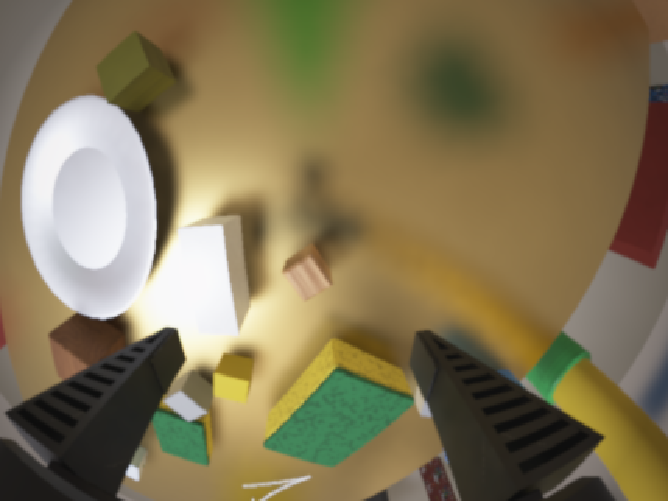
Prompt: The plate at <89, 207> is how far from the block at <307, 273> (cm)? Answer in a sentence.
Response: The real-world distance between the block at <307, 273> and the plate at <89, 207> is approximately 18.4cm.

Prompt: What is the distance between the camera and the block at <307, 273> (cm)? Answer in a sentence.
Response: In camera coordinates, the block at <307, 273> has a depth of 15.1cm.

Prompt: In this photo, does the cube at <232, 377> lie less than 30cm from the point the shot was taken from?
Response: Yes.

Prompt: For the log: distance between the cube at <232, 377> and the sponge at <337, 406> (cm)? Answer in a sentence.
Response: Measured in 3D, the distance from the cube at <232, 377> to the sponge at <337, 406> is 7.8cm.

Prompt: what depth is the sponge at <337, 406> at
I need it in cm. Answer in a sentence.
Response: From the look of it, the sponge at <337, 406> is 16.5cm from the camera.

